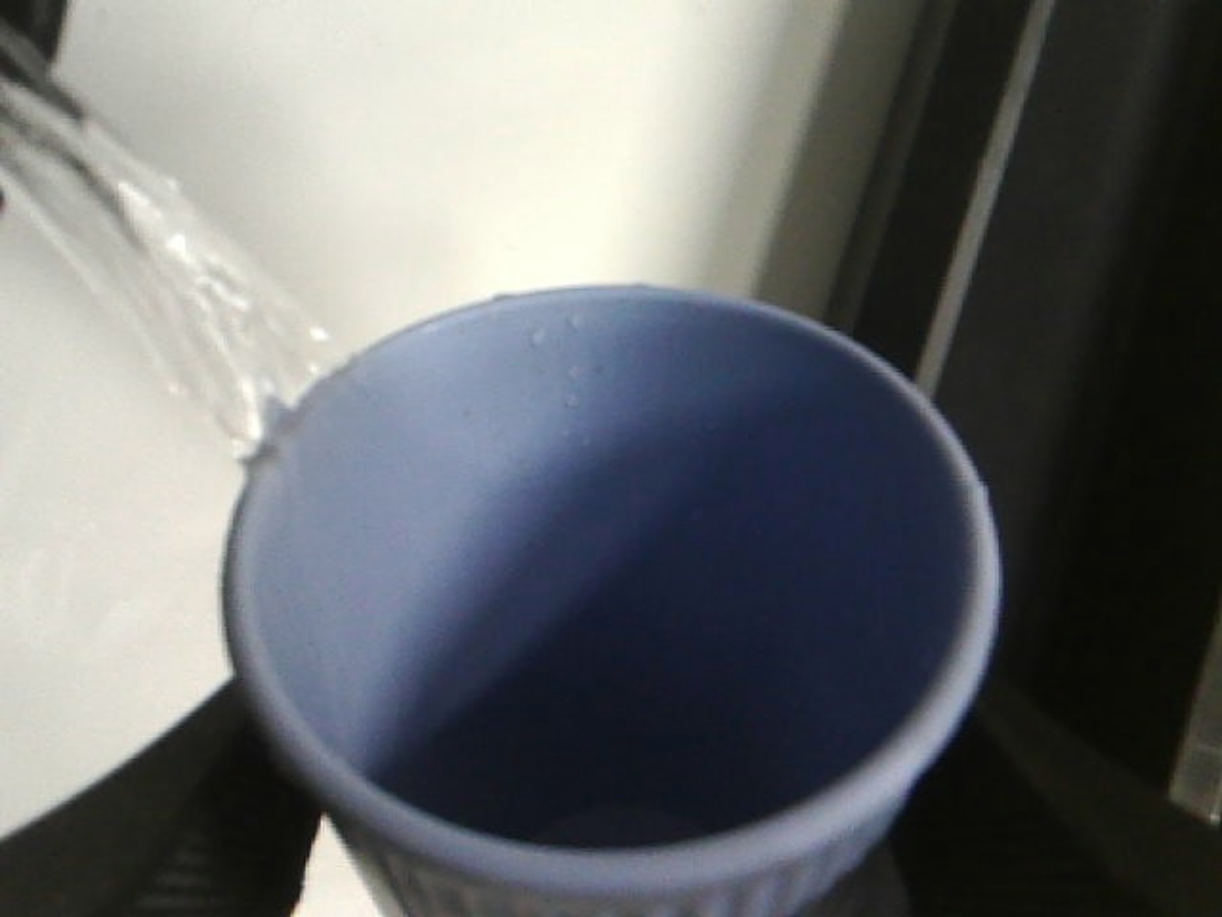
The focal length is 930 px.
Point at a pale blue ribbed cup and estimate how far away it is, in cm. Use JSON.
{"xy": [613, 574], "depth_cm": 16.4}
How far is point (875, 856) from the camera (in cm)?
9.3
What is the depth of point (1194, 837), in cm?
7.1
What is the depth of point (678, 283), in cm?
34.4
